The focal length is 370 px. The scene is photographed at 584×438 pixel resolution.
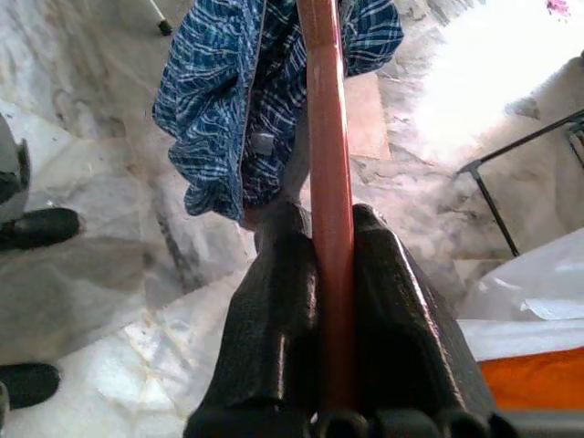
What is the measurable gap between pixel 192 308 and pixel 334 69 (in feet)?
2.393

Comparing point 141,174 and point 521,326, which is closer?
point 521,326

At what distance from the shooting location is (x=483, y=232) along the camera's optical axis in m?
1.181

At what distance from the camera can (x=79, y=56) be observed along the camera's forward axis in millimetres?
823

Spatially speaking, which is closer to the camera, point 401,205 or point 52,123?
point 52,123

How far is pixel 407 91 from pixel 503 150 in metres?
0.350

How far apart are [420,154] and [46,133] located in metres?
0.985

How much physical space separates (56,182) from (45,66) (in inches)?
10.58

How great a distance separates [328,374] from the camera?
0.065 metres

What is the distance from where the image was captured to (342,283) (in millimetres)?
69

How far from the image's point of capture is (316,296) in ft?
0.212

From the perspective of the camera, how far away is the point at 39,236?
653 millimetres

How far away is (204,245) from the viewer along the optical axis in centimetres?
79.8

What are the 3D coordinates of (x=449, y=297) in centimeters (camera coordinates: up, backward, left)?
(-23.4, -103.5, -43.8)

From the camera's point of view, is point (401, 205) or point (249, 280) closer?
point (249, 280)

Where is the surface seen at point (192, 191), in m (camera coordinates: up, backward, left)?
(0.021, -0.344, 0.091)

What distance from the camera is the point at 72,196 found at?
0.721m

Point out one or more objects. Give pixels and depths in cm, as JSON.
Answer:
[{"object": "red bar", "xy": [329, 228], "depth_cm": 7.2}]
